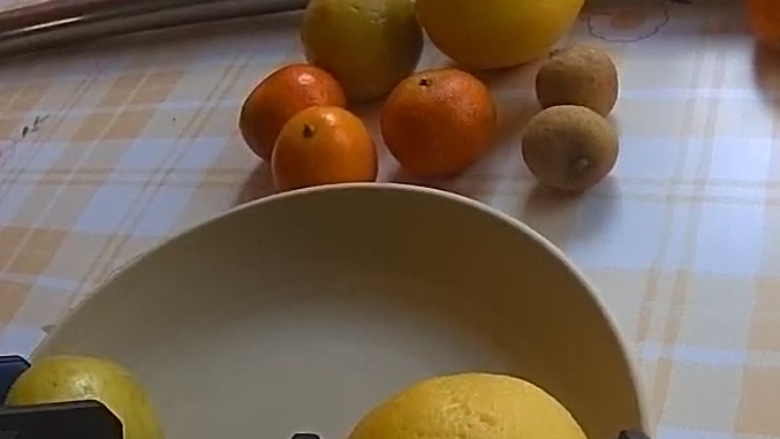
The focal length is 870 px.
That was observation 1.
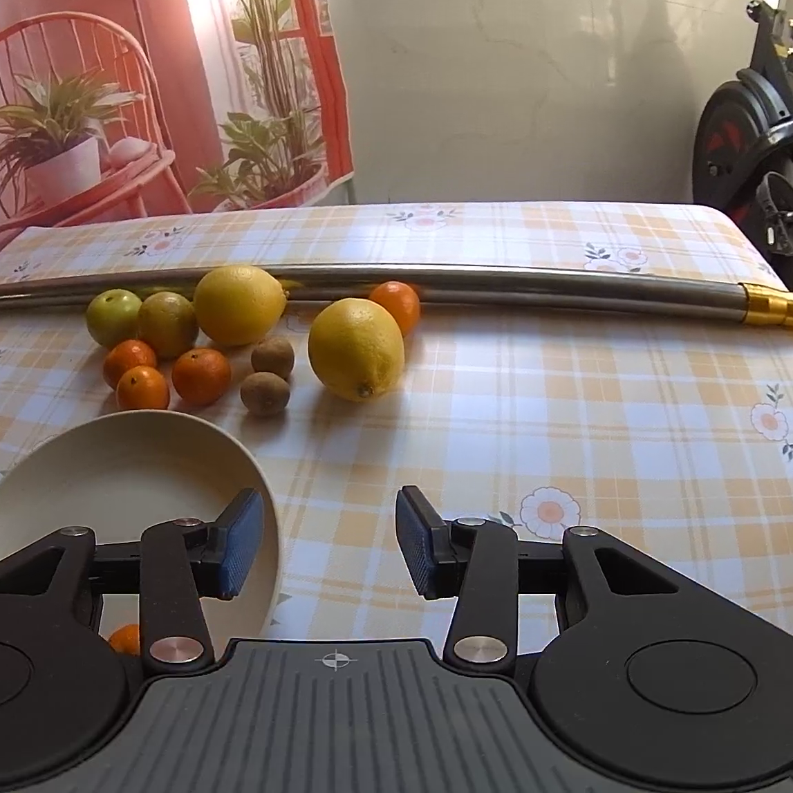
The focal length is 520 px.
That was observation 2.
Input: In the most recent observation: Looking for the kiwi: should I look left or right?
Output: left
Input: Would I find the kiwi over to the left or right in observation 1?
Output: right
